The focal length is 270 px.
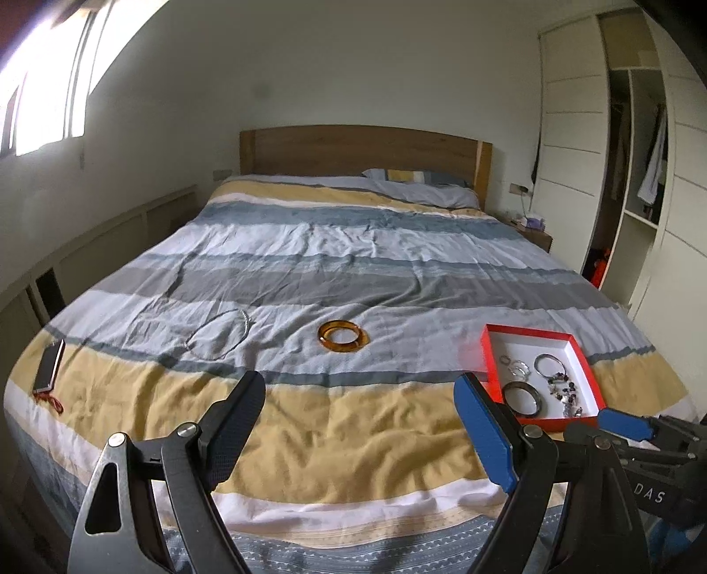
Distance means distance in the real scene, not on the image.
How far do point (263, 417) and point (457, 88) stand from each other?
2.23 meters

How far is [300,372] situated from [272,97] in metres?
2.00

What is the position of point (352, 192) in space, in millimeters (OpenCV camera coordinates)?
(-42, -617, 1470)

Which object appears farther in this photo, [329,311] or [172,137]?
[172,137]

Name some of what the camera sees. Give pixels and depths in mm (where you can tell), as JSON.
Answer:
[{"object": "bed", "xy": [354, 274], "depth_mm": 670}, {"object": "phone", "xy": [50, 365]}, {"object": "thin chain necklace", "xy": [219, 334]}]

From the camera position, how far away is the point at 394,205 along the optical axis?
1.44 metres

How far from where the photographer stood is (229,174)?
5.845ft

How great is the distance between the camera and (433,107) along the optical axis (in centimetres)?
155.3

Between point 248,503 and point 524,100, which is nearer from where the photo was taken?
point 248,503

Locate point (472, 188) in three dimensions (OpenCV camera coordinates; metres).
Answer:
(0.843, -0.841, 1.790)

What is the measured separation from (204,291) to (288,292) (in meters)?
0.20

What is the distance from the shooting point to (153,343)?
1.268ft

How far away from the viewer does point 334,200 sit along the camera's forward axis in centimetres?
140.6

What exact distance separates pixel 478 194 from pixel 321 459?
2.05 m

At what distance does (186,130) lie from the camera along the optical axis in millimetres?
1501

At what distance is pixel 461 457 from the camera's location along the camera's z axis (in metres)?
0.27

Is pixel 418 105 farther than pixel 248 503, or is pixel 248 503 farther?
pixel 418 105

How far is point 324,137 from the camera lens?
64.40 inches
